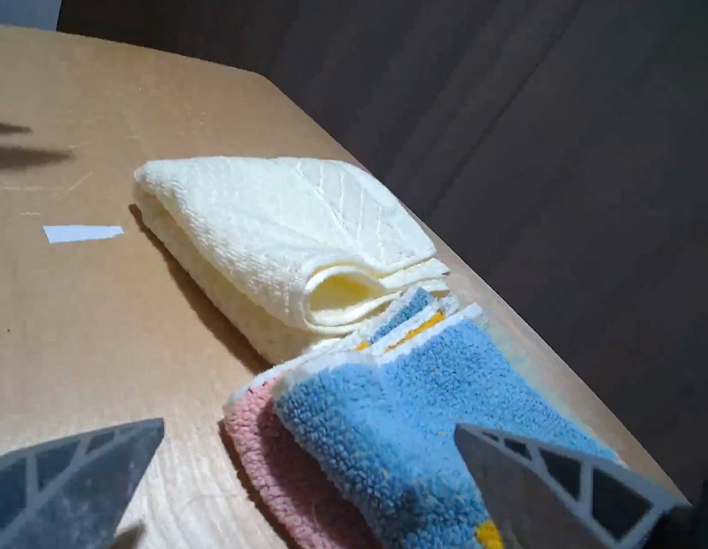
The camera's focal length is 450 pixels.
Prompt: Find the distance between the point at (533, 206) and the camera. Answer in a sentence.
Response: From where the picture was taken, the point at (533, 206) is about 0.955 m away.

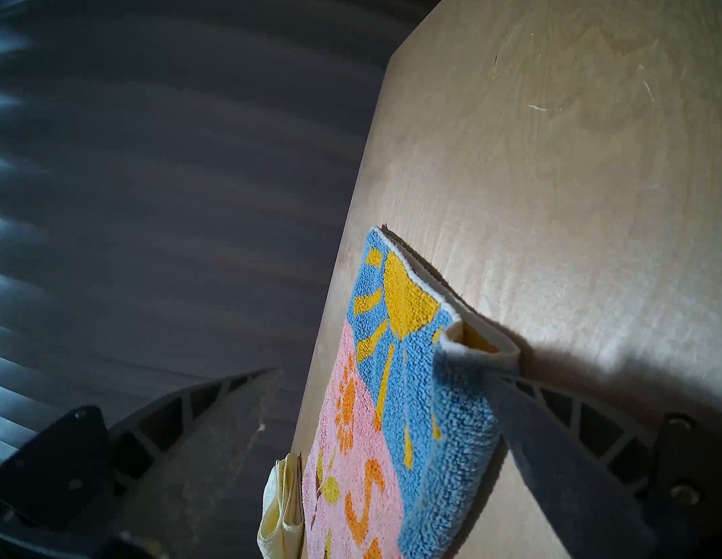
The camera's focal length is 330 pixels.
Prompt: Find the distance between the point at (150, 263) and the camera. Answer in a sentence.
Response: From where the picture was taken, the point at (150, 263) is about 1.065 m away.

